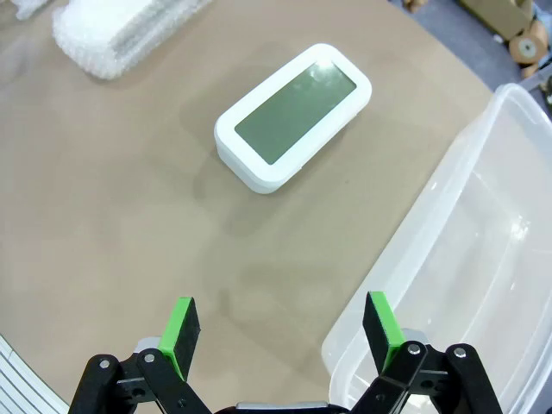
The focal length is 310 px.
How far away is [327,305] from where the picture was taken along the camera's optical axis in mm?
267

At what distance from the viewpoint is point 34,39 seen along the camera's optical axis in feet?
0.834

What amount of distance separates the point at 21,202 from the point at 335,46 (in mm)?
364

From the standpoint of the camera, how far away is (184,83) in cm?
27.5

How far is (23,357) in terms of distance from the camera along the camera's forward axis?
8.40 inches

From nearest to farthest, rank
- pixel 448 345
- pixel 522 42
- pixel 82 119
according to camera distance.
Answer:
pixel 82 119, pixel 448 345, pixel 522 42

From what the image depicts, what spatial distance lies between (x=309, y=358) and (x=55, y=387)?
0.818ft

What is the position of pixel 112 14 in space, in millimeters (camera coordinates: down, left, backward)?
(-161, 132, -193)

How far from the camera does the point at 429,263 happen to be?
11.26 inches

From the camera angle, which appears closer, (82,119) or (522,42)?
(82,119)

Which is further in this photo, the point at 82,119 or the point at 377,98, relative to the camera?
the point at 377,98

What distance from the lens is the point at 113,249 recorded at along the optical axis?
0.245 m

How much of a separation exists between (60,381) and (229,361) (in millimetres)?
171

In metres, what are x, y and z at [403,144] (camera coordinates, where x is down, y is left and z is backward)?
(-0.071, -0.131, -0.302)

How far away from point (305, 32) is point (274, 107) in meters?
0.138

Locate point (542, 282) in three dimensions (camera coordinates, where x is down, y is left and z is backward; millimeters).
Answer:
(77, -298, -256)

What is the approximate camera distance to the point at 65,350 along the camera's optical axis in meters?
0.224

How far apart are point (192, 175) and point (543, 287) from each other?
15.18 inches

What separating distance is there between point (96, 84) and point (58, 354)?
264 mm

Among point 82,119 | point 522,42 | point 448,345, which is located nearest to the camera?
point 82,119

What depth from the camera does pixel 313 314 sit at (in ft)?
0.867

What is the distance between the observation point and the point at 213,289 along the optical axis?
0.254 m
